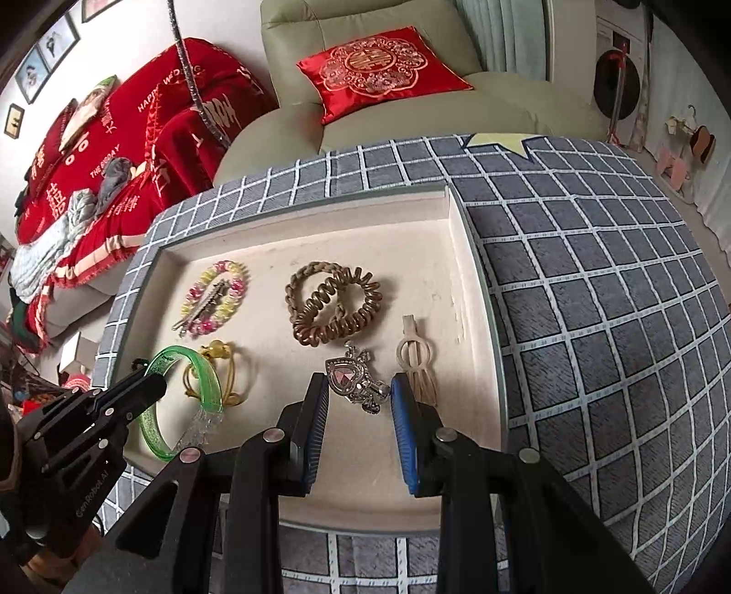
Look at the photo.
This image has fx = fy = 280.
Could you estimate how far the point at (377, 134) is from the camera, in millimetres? 497 mm
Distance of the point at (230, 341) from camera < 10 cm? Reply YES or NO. NO
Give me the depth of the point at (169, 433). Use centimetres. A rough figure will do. 17 cm
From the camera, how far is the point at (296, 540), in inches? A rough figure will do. 5 in
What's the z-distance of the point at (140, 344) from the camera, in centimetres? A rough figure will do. 21 cm
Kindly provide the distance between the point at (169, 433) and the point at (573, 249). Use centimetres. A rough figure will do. 35 cm
